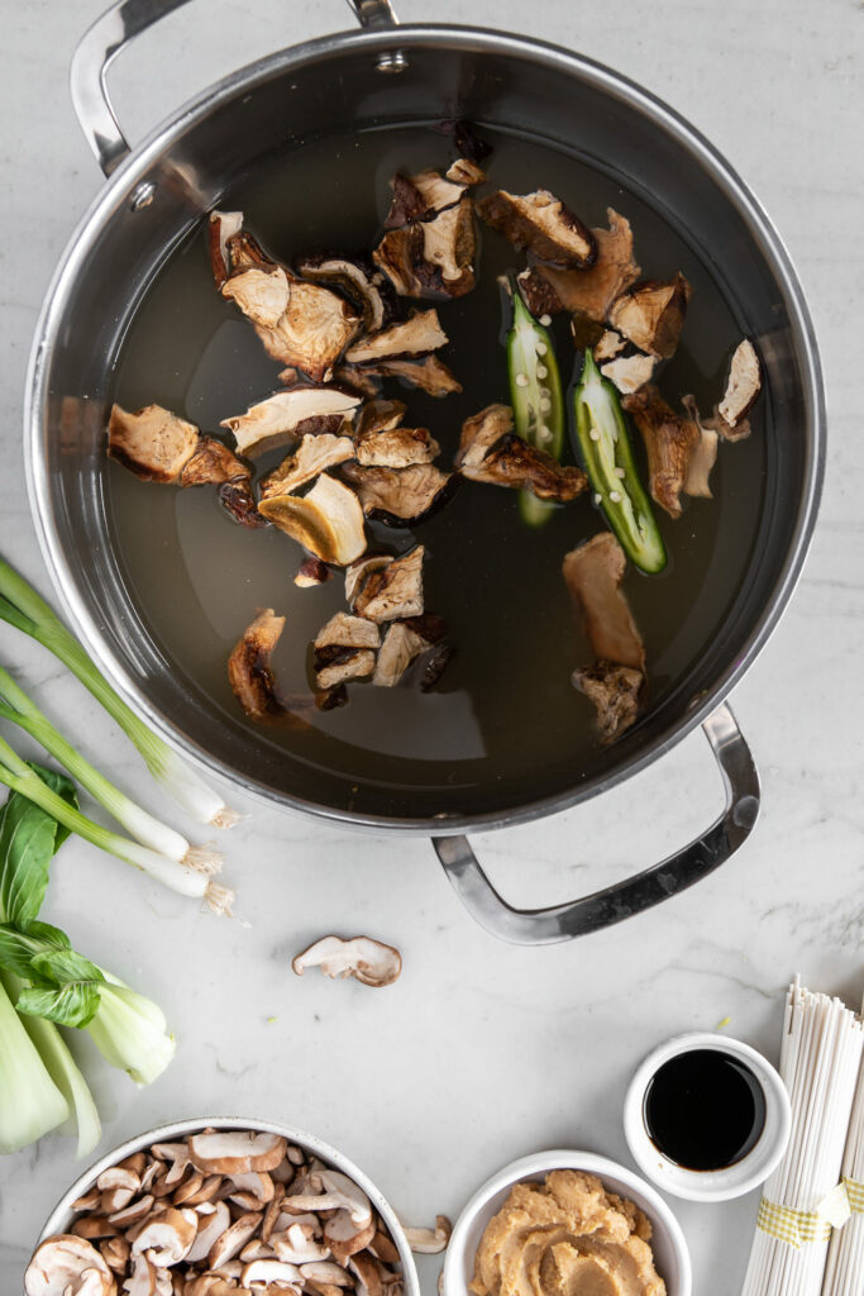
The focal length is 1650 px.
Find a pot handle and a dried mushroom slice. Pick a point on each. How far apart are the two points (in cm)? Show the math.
Pot handle: pixel (633, 885), depth ~ 61.1 cm
Dried mushroom slice: pixel (604, 600), depth ~ 62.4 cm
Offset across the image ~ 10.6 cm
Depth offset = 62.4 - 61.1 = 1.3 cm
Distance = sqrt(offset across the image**2 + depth offset**2) = sqrt(10.6**2 + 1.3**2) = 10.7 cm
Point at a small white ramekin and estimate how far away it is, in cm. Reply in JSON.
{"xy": [731, 1173], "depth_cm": 66.0}
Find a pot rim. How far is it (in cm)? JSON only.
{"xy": [386, 43], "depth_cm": 58.5}
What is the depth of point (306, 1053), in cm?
68.4
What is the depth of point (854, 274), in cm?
66.3
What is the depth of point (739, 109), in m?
0.659
